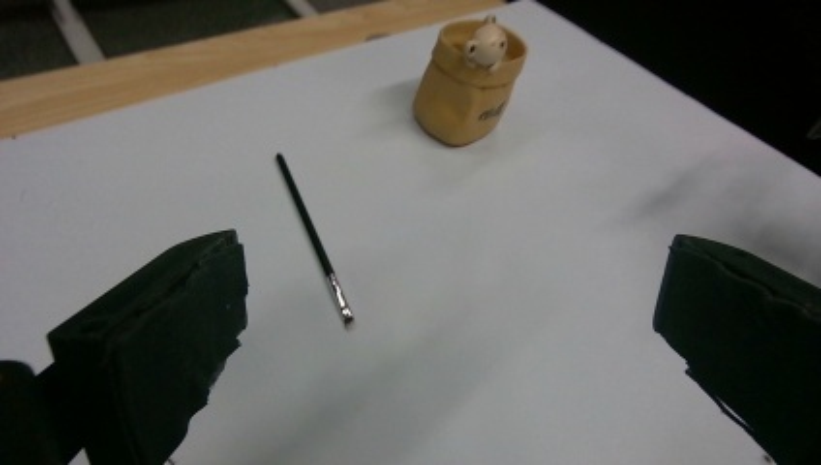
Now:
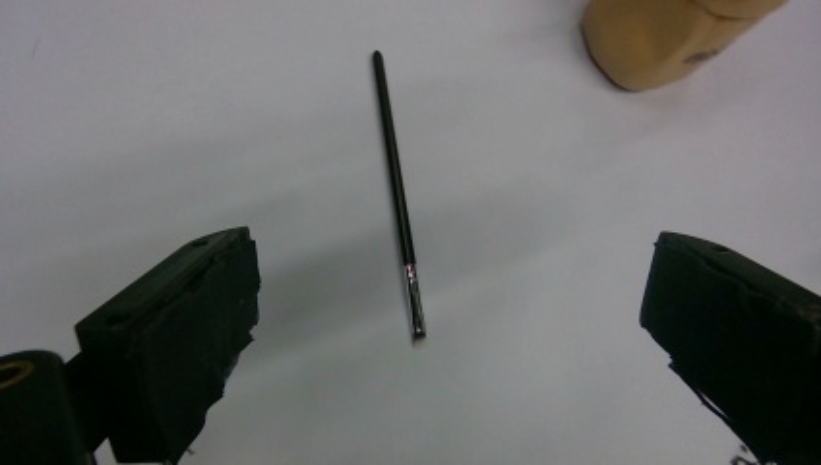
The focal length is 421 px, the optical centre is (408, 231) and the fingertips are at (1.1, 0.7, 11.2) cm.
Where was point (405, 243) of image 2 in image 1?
[324, 260]
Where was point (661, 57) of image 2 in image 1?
[462, 118]
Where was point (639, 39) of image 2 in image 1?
[447, 111]
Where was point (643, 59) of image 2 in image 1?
[453, 122]
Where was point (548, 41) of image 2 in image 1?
[394, 128]
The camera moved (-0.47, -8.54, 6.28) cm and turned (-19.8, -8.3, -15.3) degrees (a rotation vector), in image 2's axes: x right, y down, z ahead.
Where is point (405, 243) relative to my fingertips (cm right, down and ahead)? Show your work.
In image 1: (324, 260)
Lens distortion: small
With the camera's turn undone = (324, 260) rotated by (19.8, 8.3, 15.3) degrees = (399, 98)
Shift in y = 98 − 243 = -145 px
Pixels from centre = 98 − 231 = -133 px
Depth = (focal length × move down − pixels from centre × move ahead) ÷ shift = (421 × (-8.54) − (-133) × 6.28) ÷ (-145) = (-3595.34 − (-835.24)) ÷ (-145) = -2760.1 ÷ (-145) = 19.0 cm
Right of the camera = (x − centre x) × depth ÷ focal length = (405 − 408) × 19.0 ÷ 421 = -0.1 cm
Down from the camera = (y − centre y) × depth ÷ focal length = (243 − 231) × 19.0 ÷ 421 = 0.5 cm
Offset = (right, down, depth) − fingertips = (-0.1, 0.5, 19.0) − (1.1, 0.7, 11.2) = (-1.2, -0.2, 7.8) cm
If I closed now, would that point be between the fingertips? no
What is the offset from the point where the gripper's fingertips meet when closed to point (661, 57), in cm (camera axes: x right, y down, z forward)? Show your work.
In image 1: (462, 118)
Lens distortion: small
With the camera's turn undone = (462, 118) rotated by (19.8, 8.3, 15.3) degrees = (597, -35)
Shift in y = -35 − 57 = -92 px
Pixels from centre = -35 − 231 = -266 px
Depth = (focal length × move down − pixels from centre × move ahead) ÷ shift = (421 × (-8.54) − (-266) × 6.28) ÷ (-92) = (-3595.34 − (-1670.48)) ÷ (-92) = -1924.86 ÷ (-92) = 20.9 cm
Right of the camera ≈ 12.7 cm
Down from the camera ≈ -8.8 cm
Offset = (right, down, depth) − fingertips = (12.7, -8.8, 20.9) − (1.1, 0.7, 11.2) = (11.6, -9.5, 9.7) cm
If I closed now, would that point be between the fingertips? no
